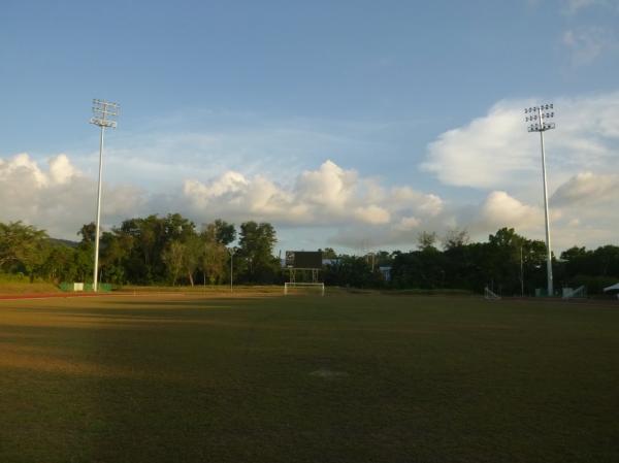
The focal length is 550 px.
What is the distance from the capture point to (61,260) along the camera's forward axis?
68.4 m

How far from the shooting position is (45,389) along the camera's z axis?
775 cm

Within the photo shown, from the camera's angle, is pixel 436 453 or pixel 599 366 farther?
pixel 599 366

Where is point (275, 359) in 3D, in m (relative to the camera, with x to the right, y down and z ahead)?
(-0.67, 2.55, 10.88)

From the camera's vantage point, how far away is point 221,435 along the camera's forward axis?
18.1 ft

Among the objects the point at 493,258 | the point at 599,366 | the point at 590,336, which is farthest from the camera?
the point at 493,258

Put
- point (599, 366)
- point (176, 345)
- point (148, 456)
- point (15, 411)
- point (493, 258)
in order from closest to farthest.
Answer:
1. point (148, 456)
2. point (15, 411)
3. point (599, 366)
4. point (176, 345)
5. point (493, 258)

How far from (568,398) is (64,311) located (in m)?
24.2

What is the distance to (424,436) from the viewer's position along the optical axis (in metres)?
5.59

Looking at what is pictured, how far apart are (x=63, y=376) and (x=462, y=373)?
6.57m

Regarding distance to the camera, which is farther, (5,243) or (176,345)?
(5,243)

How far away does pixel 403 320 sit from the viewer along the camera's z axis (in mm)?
22188

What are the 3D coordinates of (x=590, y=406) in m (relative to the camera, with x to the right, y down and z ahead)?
(3.56, 2.22, 6.90)

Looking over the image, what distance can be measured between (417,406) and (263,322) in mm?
14126

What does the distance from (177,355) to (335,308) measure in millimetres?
21057

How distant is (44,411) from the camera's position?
6.43 metres

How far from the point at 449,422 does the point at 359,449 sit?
147 centimetres

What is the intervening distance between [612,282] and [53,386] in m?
59.7

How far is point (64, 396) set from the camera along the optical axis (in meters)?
7.29

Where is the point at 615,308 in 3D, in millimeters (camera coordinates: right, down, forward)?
(19955, 5048, 35562)

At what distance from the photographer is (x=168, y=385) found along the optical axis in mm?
8180

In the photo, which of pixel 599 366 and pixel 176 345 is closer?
pixel 599 366

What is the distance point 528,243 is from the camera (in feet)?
239
